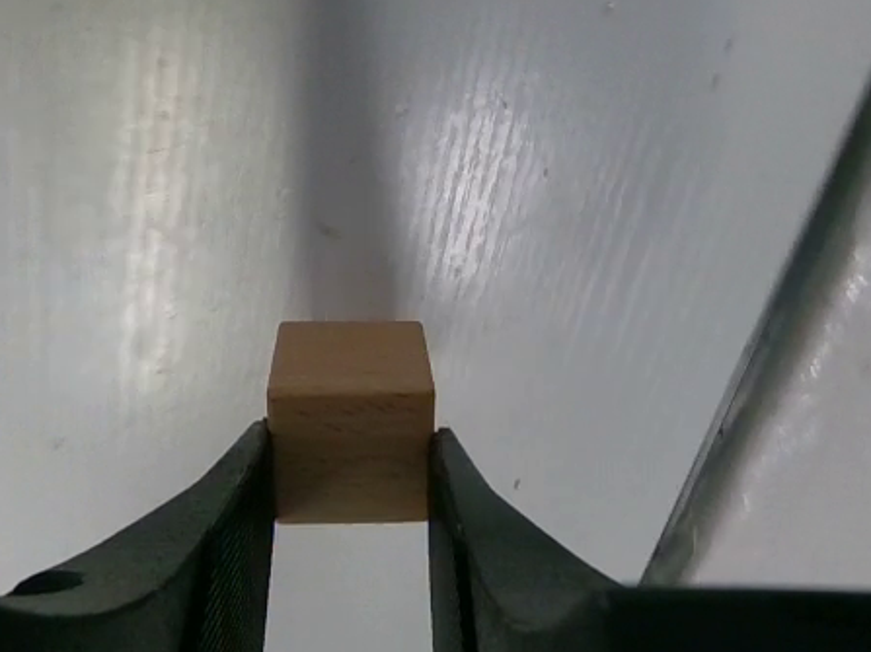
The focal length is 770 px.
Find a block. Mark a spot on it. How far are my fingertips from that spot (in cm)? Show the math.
Where the fingertips would meet: pixel (354, 438), depth ≈ 14.9 cm
Block: pixel (351, 392), depth ≈ 13.4 cm
Forward = object depth - fingertip depth = 13.4 - 14.9 = -1.5 cm
Right of the fingertips ≈ 0.0 cm
Down from the fingertips ≈ -1.0 cm
Straight-line distance = sqrt(forward^2 + right^2 + down^2) = sqrt((-1.5)^2 + 0.0^2 + (-1.0)^2) = 1.8 cm
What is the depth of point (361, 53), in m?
0.15
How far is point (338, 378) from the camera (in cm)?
13.7
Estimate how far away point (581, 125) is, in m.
0.16
